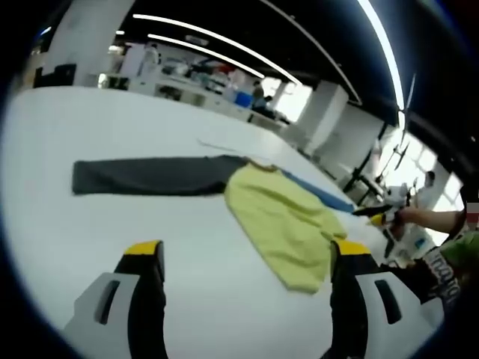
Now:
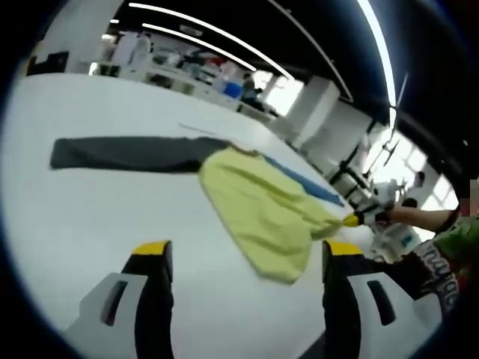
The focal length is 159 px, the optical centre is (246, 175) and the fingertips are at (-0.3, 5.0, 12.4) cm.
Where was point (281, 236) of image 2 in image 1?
[304, 251]
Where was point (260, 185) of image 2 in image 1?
[281, 201]
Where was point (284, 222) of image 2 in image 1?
[306, 237]
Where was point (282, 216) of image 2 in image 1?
[303, 231]
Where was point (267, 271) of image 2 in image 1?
[293, 284]
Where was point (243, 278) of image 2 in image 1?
[268, 290]
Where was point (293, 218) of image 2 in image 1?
[312, 232]
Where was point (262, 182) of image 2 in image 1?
[283, 198]
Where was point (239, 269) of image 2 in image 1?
[264, 283]
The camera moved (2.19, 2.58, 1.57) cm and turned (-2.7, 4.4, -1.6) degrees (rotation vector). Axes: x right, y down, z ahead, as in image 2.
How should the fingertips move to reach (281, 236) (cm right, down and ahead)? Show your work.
In image 1: (304, 251)
Lens distortion: too large to triangulate
Estimated depth ≈ 24.3 cm
Right of the camera ≈ 5.9 cm
Down from the camera ≈ 10.1 cm
From the fingertips = (right, down, depth) - fingertips = (5.9, 10.1, 24.3) - (-0.3, 5.0, 12.4) = (6.2, 5.1, 11.9) cm
If I closed now, would that point be between the fingertips? no
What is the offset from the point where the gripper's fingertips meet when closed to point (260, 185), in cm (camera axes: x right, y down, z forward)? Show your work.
In image 1: (281, 201)
Lens distortion: small
Corrected for the turn = (281, 201) rotated by (2.7, -4.4, 1.6) degrees = (268, 194)
Shift in y = 194 - 185 = 9 px, too small to triangulate
Estimated depth ≈ 35.6 cm
Right of the camera = (x - centre x) · depth / focal length = (260 - 246) · 35.6 / 159 = 3.1 cm
Down from the camera = (y - centre y) · depth / focal length = (185 - 175) · 35.6 / 159 = 2.2 cm
From the fingertips = (right, down, depth) - fingertips = (3.1, 2.2, 35.6) - (-0.3, 5.0, 12.4) = (3.4, -2.8, 23.2) cm
If I closed now, would that point be between the fingertips? no
